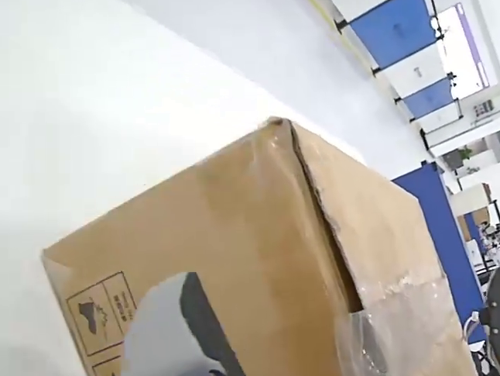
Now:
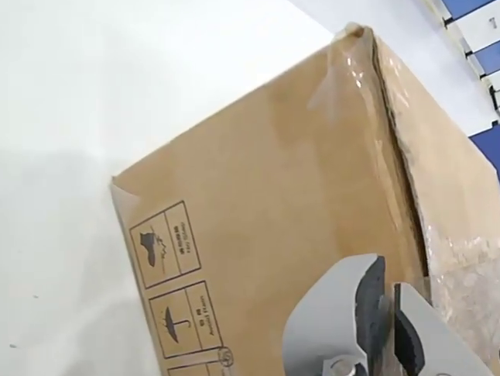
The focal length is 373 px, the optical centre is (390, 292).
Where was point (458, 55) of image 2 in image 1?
[388, 101]
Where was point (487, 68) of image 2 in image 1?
[416, 113]
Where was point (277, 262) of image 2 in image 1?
hidden
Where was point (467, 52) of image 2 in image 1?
[396, 98]
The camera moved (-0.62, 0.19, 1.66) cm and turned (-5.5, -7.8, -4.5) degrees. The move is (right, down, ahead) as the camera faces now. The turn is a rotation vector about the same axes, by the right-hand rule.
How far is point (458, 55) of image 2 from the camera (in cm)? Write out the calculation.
In image 1: (388, 101)
Lens distortion: too large to triangulate
Depth ~ 520.9 cm
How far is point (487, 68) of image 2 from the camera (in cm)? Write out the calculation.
In image 1: (416, 113)
Lens distortion: too large to triangulate
Depth ~ 581.9 cm
